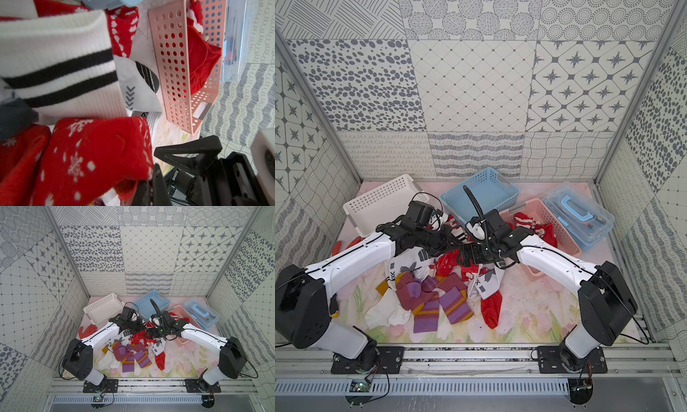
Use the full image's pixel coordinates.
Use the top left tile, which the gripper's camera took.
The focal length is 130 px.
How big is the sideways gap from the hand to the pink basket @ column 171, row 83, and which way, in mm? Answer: right: 44 millimeters
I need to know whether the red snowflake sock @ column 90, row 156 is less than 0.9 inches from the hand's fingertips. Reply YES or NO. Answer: NO
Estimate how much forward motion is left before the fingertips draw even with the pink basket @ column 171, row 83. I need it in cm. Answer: 20.9 centimeters
